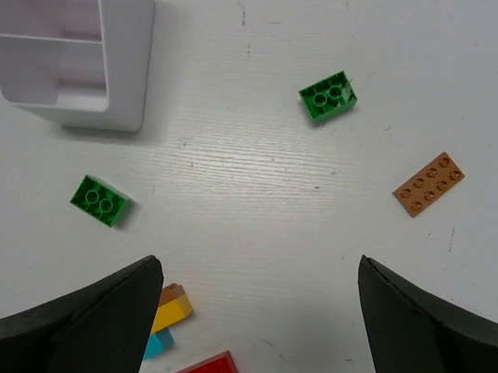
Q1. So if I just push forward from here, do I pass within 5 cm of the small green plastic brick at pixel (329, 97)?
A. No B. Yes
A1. A. No

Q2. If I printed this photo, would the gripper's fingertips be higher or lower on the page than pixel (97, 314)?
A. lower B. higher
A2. B. higher

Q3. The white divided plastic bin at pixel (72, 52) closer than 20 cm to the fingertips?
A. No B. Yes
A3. A. No

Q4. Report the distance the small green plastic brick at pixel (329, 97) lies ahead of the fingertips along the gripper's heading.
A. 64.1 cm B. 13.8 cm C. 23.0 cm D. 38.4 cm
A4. C. 23.0 cm

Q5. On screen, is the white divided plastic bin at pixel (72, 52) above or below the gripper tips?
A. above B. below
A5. A. above

